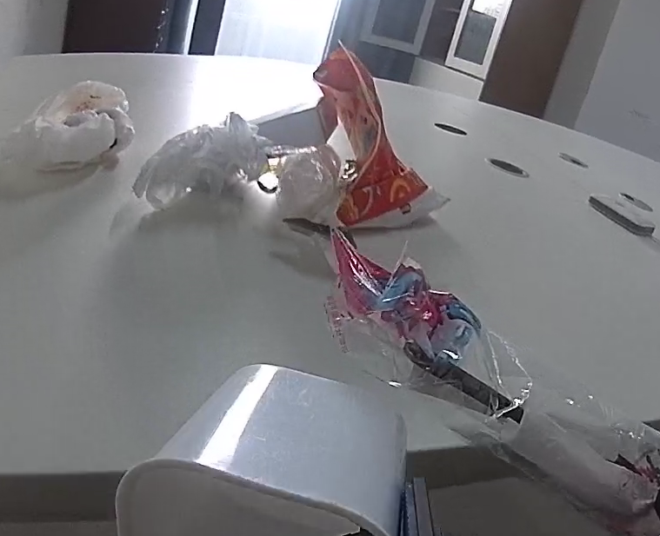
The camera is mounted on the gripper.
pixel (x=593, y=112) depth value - 230.1 cm
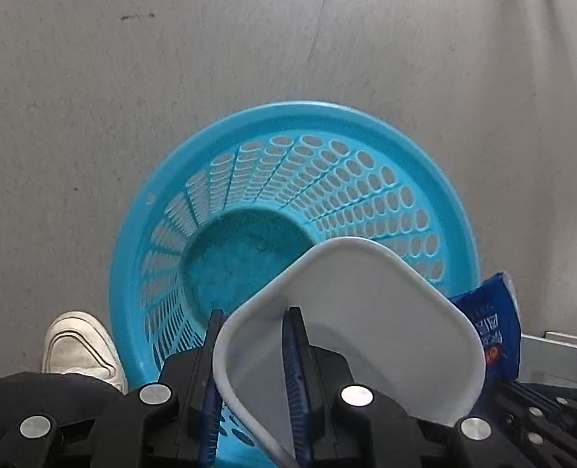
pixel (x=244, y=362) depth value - 11.0 cm
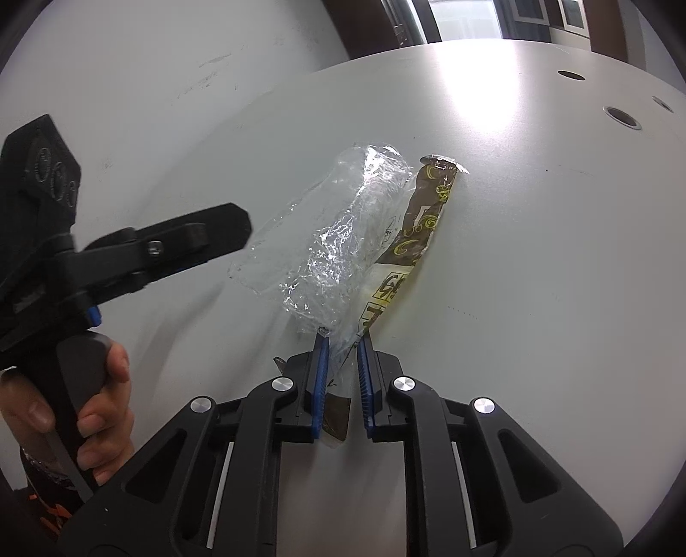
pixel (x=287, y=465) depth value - 11.4 cm
